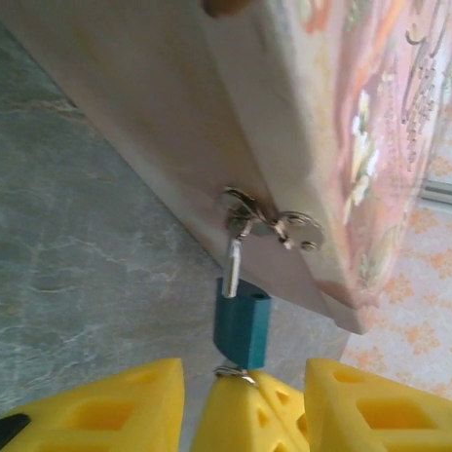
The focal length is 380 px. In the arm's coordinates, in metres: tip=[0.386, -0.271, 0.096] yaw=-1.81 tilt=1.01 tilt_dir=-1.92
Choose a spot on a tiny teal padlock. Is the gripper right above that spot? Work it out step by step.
Tiny teal padlock: at (243, 326)
Spot straight below the gripper: (45, 273)
Offset right in the picture ≈ 0.025 m
Offset up in the picture ≈ -0.013 m
Picture right, in the arm's axes = (cos(yaw), sin(yaw)) = (cos(-1.81), sin(-1.81)) = (-0.237, -0.972)
Picture up, in the arm's axes = (-sin(yaw), cos(yaw)) = (0.972, -0.237)
Move = offset right * picture right + offset up * picture up = 0.025 * (-0.237, -0.972) + (-0.013) * (0.972, -0.237) = (-0.019, -0.021) m
New position = tip + move = (0.386, -0.271) + (-0.019, -0.021) = (0.367, -0.292) m
Distance to move = sqrt((-0.019)^2 + (-0.021)^2) = 0.028 m
Lined up (within 0.02 m)? 0.028 >= 0.02, so no
